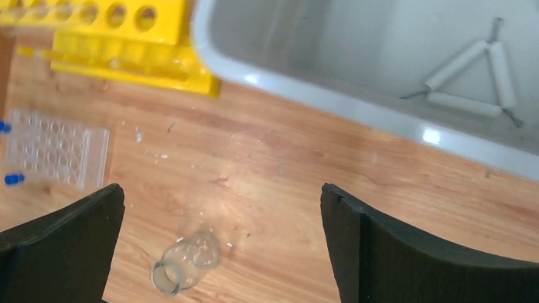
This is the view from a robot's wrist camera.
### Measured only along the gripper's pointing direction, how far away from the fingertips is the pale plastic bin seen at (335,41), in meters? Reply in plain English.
The remaining forward travel before the fingers are even with the pale plastic bin seen at (335,41) is 0.202 m.

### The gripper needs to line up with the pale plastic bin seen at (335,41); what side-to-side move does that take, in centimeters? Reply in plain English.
To be in line with the pale plastic bin seen at (335,41), the fingertips should slide 10.1 cm right.

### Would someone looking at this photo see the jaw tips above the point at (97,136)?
No.

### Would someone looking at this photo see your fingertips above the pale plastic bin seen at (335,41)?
No.

